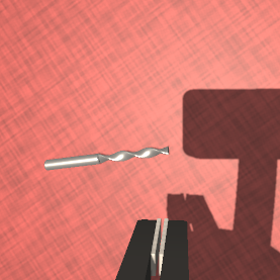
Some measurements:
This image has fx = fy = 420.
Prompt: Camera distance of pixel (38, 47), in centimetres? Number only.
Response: 19.7

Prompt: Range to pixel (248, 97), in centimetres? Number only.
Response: 17.7

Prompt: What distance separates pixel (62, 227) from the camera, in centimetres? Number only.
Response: 19.8

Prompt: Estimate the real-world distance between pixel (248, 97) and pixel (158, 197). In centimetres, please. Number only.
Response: 6.0

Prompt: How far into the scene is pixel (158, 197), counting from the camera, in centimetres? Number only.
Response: 18.8

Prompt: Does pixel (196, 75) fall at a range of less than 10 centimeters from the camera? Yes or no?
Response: no

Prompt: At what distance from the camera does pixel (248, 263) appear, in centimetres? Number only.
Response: 18.0

